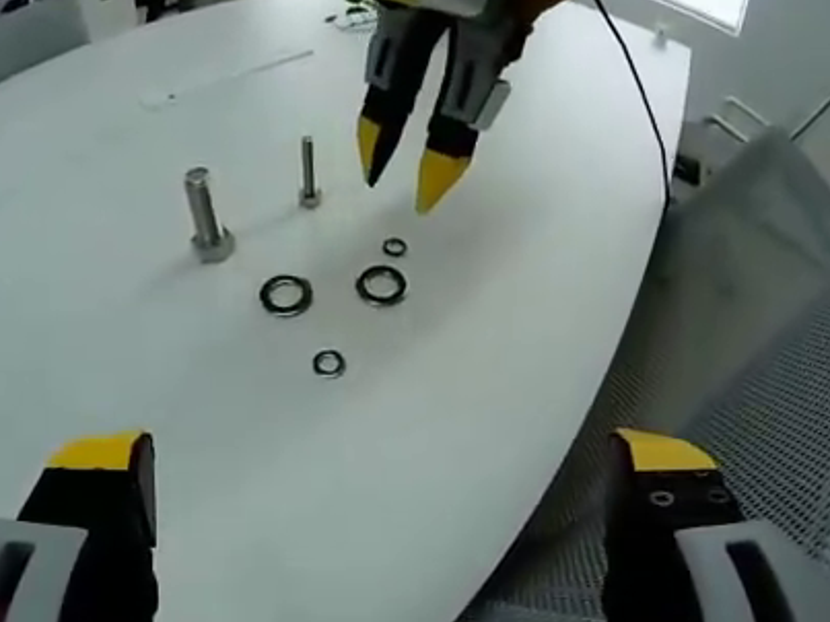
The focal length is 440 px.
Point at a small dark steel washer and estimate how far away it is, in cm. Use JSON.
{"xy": [277, 283], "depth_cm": 28.6}
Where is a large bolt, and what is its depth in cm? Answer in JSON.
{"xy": [213, 242], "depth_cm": 29.5}
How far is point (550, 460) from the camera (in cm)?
20.0
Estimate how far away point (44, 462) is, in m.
0.173
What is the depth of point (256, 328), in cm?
25.9
